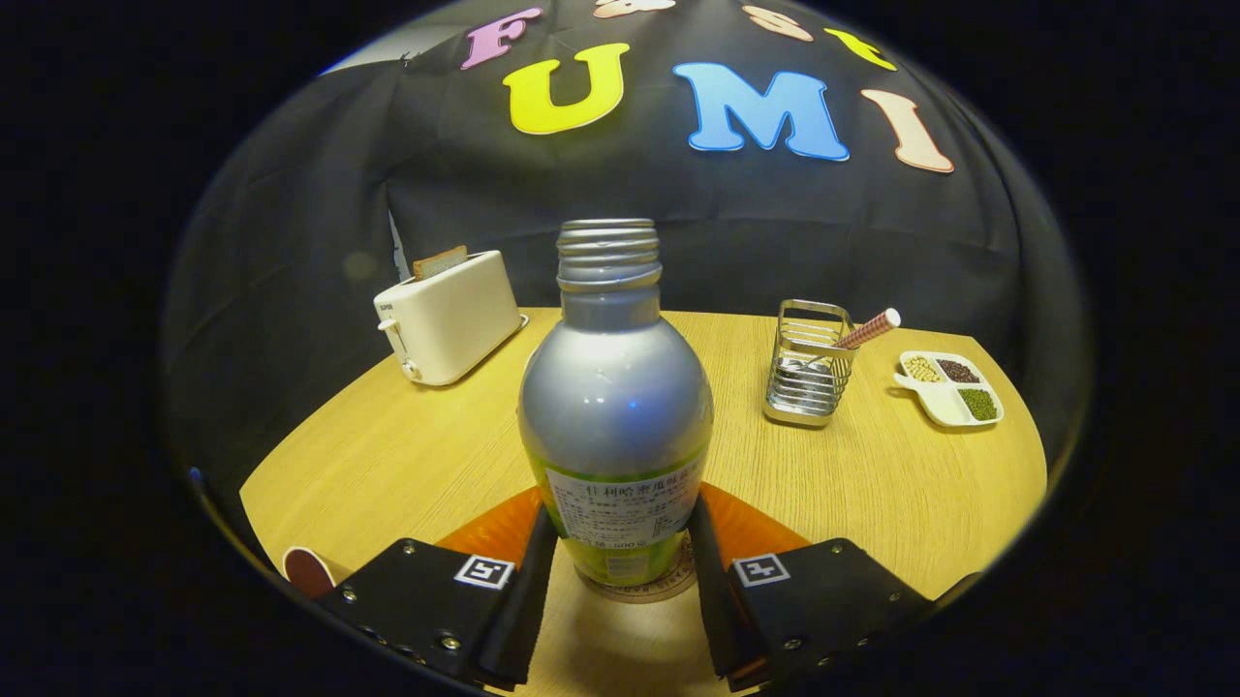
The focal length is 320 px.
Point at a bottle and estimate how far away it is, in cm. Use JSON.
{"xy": [615, 407], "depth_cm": 7.2}
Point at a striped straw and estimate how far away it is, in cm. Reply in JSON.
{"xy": [869, 328], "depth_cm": 16.0}
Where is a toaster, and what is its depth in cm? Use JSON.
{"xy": [450, 315], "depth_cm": 37.8}
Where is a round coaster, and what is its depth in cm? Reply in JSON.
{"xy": [645, 593], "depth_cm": 13.3}
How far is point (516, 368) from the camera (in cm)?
40.1
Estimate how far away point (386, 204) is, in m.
0.676
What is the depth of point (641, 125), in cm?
41.6
